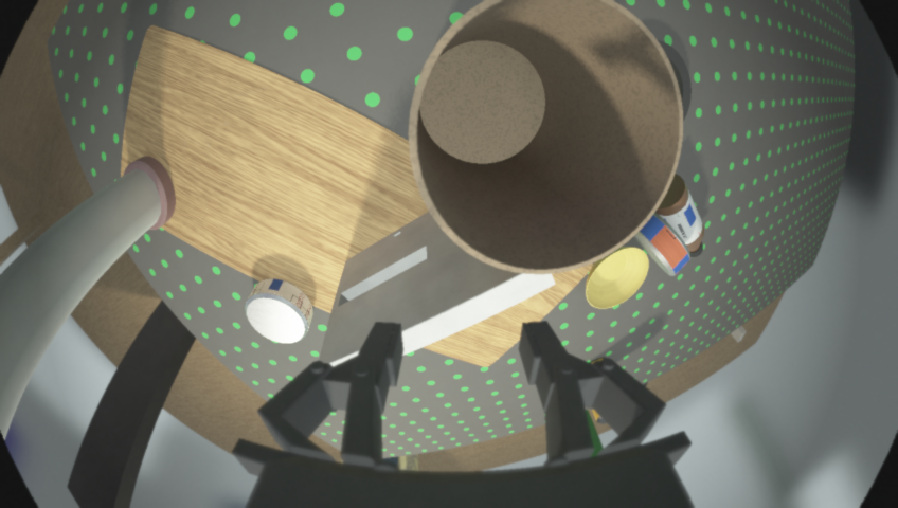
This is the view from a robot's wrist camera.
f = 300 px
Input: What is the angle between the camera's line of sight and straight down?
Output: Approximately 34 degrees.
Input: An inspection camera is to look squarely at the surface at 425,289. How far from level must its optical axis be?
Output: Approximately 0 degrees.
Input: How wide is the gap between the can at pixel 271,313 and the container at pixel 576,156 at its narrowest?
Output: Approximately 225mm.
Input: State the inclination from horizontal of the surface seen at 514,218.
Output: Approximately 89 degrees.
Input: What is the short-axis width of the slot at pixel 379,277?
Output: Approximately 19mm.
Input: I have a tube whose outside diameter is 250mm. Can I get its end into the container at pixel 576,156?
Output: No.
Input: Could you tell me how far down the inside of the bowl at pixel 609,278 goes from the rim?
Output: Approximately 26mm.
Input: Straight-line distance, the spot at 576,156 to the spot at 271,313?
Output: Approximately 348mm.
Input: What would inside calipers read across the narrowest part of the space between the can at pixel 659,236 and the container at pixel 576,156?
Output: Approximately 148mm.
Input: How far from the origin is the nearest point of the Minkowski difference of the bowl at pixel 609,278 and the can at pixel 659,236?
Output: Approximately 4mm.
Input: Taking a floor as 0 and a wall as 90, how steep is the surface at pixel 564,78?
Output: Approximately 89 degrees.
